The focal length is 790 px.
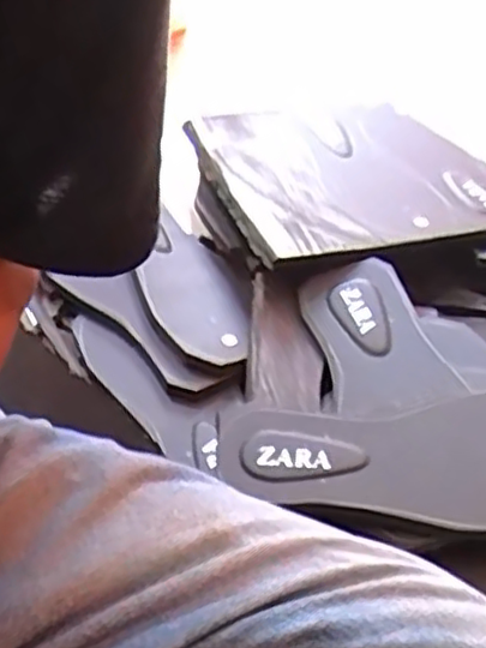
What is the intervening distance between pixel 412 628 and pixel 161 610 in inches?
4.24

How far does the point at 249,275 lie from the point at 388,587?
398 mm

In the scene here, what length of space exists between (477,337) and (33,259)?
1.207 feet

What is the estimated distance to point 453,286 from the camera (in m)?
0.68

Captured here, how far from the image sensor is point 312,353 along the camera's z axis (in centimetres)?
59.1

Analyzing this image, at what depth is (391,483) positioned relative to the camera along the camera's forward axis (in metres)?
0.47

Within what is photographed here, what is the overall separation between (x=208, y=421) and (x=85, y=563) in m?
0.22

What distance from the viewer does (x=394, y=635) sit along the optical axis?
318 mm

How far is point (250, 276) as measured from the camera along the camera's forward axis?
2.304 feet

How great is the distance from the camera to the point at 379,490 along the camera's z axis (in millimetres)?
473

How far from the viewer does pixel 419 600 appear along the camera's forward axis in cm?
33.8

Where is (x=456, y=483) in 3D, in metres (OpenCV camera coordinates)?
(0.128, 0.095, 0.468)

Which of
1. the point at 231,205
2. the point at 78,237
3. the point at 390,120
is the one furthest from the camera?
the point at 390,120

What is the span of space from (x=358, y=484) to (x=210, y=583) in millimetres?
159

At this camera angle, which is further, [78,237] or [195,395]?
[195,395]

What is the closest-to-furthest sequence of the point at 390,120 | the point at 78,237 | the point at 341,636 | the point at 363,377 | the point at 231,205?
the point at 341,636
the point at 78,237
the point at 363,377
the point at 231,205
the point at 390,120

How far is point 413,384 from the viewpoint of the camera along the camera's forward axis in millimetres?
543

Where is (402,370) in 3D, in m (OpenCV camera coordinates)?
(0.113, 0.033, 0.558)

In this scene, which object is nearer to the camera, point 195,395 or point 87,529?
point 87,529

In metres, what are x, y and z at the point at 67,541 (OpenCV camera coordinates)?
(-0.083, 0.104, 0.368)

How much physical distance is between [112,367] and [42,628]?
0.28 m

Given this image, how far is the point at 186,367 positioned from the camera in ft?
1.93
